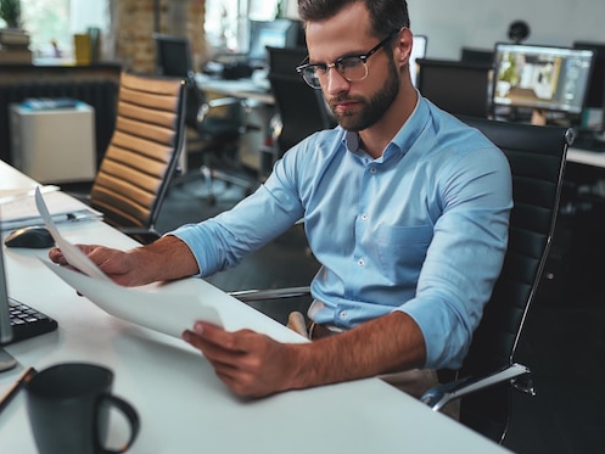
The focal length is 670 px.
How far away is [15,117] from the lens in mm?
4254

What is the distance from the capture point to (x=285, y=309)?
9.37 ft

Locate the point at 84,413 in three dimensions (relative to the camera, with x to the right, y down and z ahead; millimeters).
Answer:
(-214, 183, 658)

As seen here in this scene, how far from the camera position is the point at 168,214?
14.2 ft

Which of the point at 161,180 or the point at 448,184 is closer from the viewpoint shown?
the point at 448,184

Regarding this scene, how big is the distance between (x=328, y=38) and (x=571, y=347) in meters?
2.03

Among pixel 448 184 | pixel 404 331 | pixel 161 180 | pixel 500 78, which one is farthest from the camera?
pixel 500 78

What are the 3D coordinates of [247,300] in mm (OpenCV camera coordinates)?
(-114, 152, 1389)

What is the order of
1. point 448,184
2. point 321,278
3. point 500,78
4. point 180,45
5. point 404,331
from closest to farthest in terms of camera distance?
1. point 404,331
2. point 448,184
3. point 321,278
4. point 500,78
5. point 180,45

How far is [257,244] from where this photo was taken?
1460 millimetres

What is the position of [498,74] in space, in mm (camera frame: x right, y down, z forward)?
(1111, -863, 3785)

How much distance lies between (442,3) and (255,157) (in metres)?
2.39

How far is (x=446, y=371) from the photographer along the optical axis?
4.27 feet

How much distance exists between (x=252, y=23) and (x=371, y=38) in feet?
14.7

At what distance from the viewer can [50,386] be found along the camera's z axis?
26.7 inches

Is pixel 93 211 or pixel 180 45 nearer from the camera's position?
pixel 93 211

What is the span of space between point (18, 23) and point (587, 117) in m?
4.27

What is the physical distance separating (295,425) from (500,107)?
3778 mm

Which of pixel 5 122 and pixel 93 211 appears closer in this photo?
pixel 93 211

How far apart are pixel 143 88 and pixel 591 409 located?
1.86 meters

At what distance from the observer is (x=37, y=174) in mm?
4254

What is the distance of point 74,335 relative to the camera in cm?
105

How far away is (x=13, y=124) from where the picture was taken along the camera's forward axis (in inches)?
169
